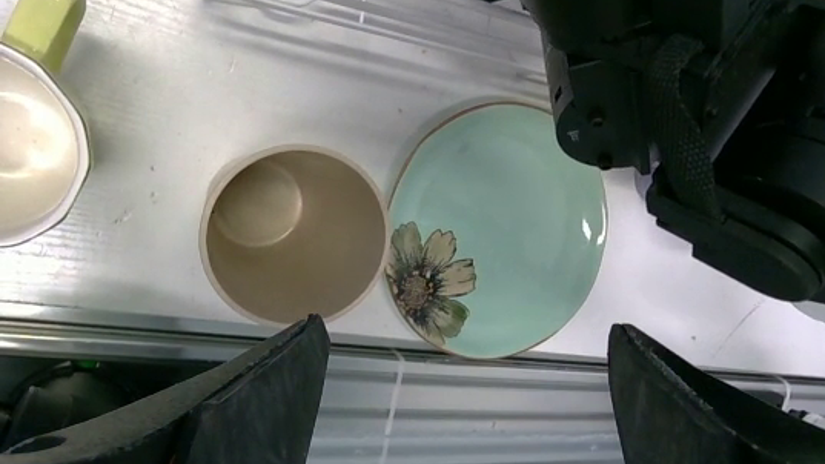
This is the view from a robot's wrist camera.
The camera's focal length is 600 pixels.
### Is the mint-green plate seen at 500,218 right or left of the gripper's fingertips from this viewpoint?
Right

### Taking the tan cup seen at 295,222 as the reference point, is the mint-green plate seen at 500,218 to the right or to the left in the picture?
Right

